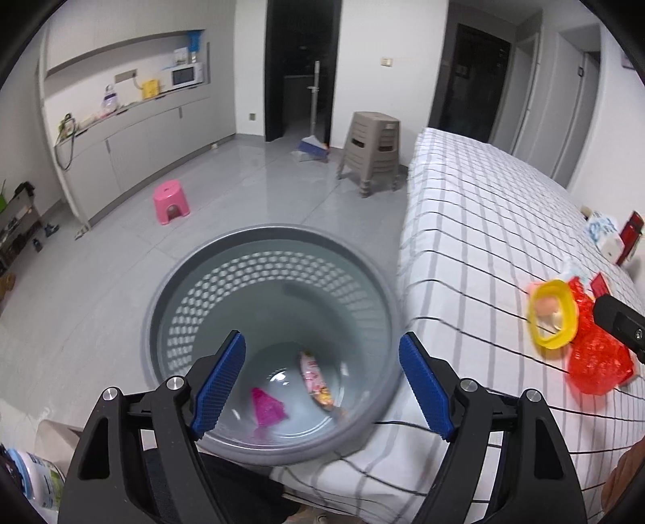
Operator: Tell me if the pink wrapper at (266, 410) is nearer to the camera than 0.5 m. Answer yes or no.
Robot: yes
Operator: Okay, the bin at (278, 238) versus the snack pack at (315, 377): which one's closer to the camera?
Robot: the bin
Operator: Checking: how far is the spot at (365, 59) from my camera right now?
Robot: 156.6 cm
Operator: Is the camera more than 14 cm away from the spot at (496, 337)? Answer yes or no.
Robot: yes
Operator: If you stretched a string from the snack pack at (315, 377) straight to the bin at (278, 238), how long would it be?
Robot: 25.5 cm
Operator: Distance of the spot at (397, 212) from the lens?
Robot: 170.2 cm
